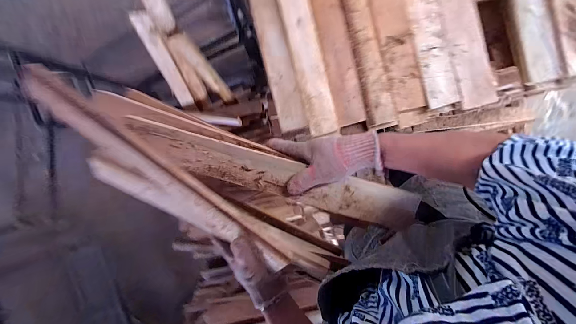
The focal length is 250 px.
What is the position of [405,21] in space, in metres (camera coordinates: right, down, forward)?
(0.238, -0.285, 0.511)

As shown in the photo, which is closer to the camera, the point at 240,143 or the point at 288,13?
the point at 240,143

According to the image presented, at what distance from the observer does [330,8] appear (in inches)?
20.83

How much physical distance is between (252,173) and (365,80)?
1.036 feet

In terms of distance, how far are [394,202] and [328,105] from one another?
0.253m

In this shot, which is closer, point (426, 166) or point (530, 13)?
point (426, 166)

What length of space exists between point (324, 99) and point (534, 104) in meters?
2.552

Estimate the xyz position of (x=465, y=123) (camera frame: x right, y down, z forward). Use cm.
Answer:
(81.8, -17.5, 115.9)

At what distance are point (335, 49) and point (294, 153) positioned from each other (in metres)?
0.279

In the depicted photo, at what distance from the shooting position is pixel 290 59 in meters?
0.544

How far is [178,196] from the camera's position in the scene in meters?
0.424

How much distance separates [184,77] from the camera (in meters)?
1.000

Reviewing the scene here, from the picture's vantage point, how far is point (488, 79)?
49.6 cm

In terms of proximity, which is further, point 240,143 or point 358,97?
point 358,97

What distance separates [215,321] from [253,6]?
1.252 m

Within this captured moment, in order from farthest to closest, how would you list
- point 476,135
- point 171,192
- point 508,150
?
point 171,192 → point 476,135 → point 508,150

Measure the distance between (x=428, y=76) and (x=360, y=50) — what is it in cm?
14.6

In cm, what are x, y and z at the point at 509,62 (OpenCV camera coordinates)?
(45.8, -20.5, 52.0)

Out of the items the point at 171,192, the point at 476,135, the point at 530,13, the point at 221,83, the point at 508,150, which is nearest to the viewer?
the point at 508,150

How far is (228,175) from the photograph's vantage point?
409 mm

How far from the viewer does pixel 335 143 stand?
1.183 ft

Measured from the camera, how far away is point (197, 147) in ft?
1.338

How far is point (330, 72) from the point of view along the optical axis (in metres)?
0.538
